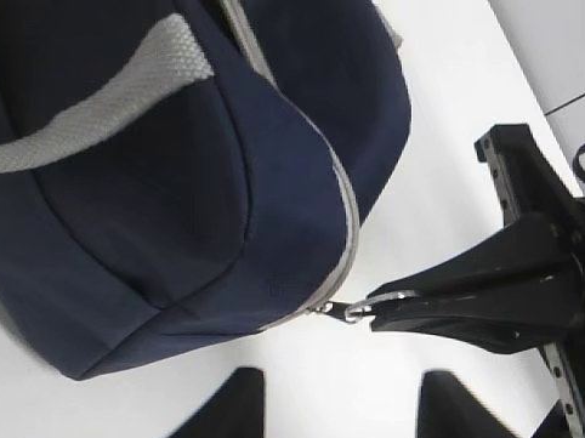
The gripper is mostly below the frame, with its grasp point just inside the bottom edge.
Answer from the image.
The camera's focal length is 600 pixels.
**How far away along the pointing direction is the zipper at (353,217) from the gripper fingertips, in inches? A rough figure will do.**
approximately 5 inches

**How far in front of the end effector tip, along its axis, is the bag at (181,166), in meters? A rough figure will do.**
approximately 0.09 meters

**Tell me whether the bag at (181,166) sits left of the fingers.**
yep

